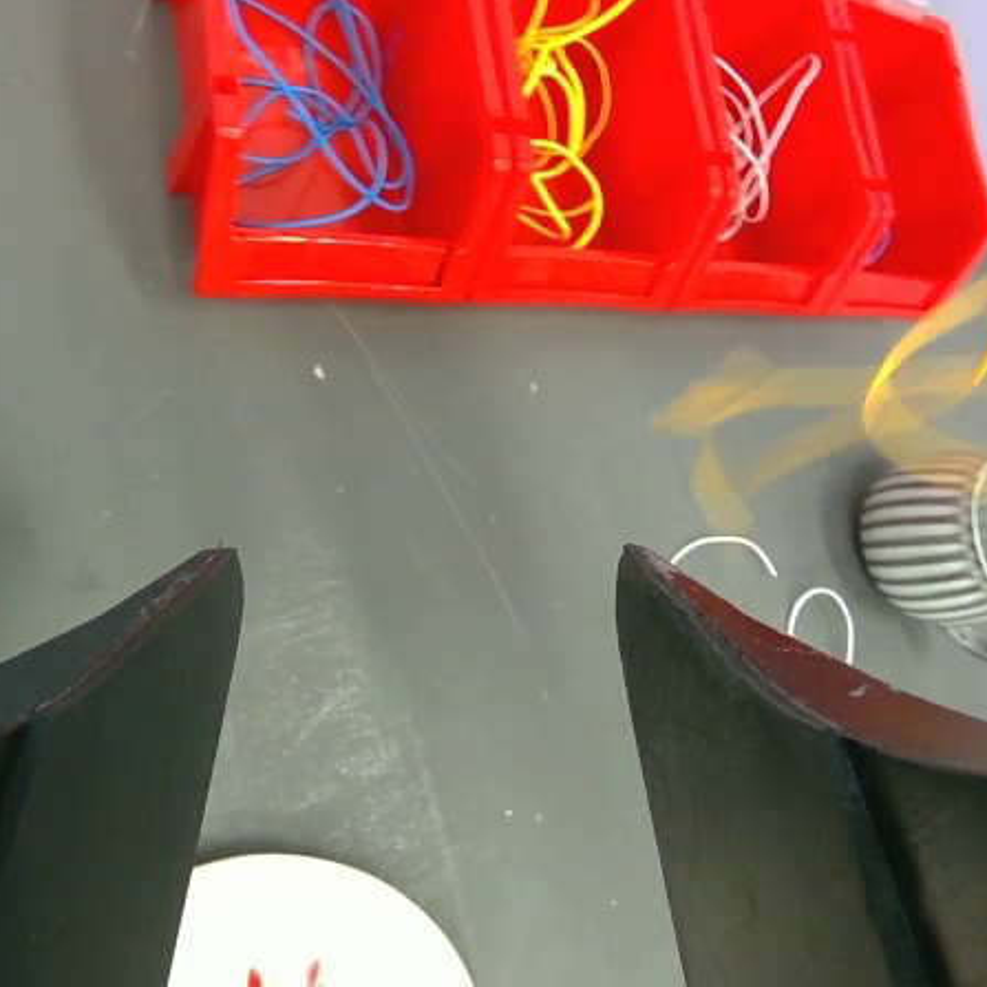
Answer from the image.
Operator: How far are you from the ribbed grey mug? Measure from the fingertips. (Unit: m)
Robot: Approximately 0.426m.
